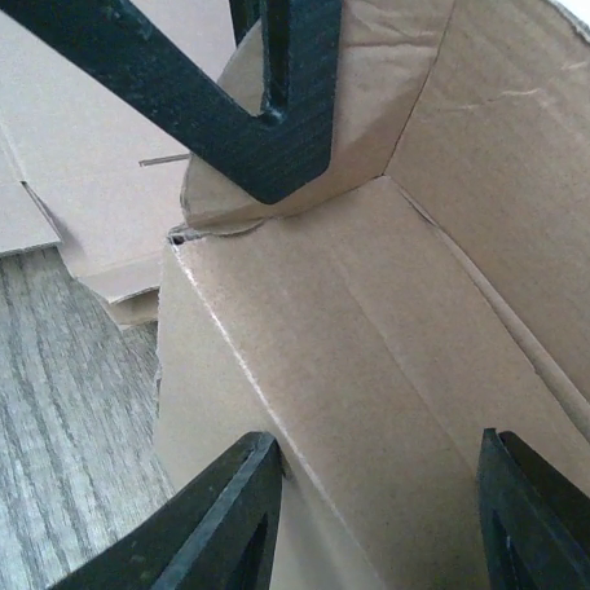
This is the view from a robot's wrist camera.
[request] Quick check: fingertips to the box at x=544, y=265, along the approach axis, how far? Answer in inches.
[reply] About 0.6 inches, forward only.
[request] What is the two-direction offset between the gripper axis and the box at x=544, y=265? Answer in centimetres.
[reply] Move the gripper 3.1 centimetres to the right and 3.3 centimetres up.
